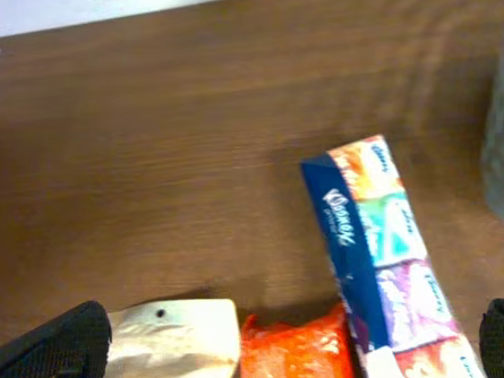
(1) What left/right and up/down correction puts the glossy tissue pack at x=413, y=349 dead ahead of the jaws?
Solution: 7.0 cm right, 12.3 cm down.
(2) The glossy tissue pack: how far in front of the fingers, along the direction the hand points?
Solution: 9.8 cm.
